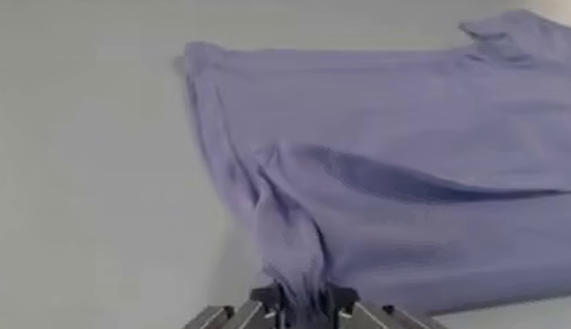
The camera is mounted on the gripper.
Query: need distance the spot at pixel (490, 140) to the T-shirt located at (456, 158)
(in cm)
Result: 4.8cm.
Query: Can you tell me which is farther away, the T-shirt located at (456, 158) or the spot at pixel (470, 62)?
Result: The spot at pixel (470, 62).
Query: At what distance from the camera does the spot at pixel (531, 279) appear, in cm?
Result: 26.8cm.
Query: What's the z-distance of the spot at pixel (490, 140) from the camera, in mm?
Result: 375mm.
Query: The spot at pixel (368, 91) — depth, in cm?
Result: 41.2cm.
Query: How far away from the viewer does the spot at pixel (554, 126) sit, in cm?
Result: 40.3cm.
